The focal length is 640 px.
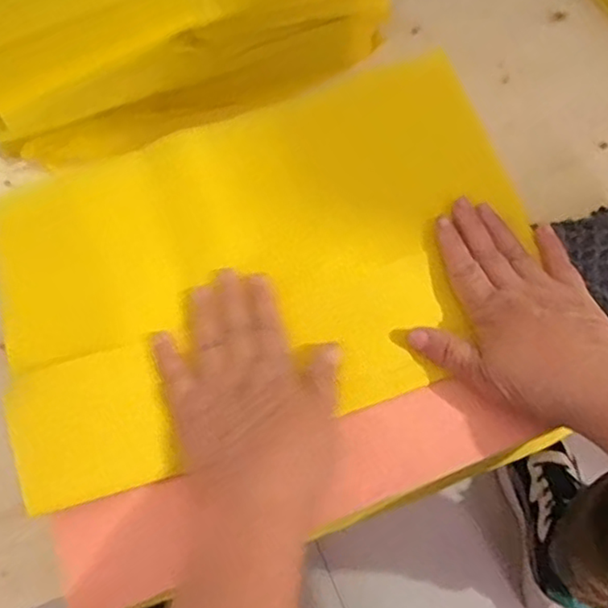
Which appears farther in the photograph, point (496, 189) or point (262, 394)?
point (496, 189)

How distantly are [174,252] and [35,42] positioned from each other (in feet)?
0.651

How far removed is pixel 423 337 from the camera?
1.331 ft

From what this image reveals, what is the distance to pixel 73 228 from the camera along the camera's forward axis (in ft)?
1.354

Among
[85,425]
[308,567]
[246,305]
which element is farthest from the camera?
[308,567]

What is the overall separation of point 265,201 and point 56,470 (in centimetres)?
21.4

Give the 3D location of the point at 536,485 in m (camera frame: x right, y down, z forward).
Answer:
(0.279, 0.218, 0.800)

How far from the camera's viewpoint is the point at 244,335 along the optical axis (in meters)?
0.404

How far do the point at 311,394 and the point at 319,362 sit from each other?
0.072 ft

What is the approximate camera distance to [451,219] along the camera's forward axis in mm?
439

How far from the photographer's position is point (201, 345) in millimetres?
404

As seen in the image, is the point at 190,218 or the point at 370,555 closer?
the point at 190,218

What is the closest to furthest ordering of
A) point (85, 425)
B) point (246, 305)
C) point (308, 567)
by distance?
point (85, 425) < point (246, 305) < point (308, 567)

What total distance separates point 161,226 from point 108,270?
0.154 feet

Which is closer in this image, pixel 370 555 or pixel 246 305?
pixel 246 305

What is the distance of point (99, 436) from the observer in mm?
370

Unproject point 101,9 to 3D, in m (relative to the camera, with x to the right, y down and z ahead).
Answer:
(-0.153, -0.221, 0.461)

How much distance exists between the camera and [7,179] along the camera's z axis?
574mm

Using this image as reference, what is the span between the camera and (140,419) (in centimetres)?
38.3

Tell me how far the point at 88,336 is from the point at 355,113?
23.8 cm

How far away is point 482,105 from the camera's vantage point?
0.614m

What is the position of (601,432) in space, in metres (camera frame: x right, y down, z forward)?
(0.160, 0.069, 0.359)

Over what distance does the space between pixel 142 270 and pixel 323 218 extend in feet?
0.413
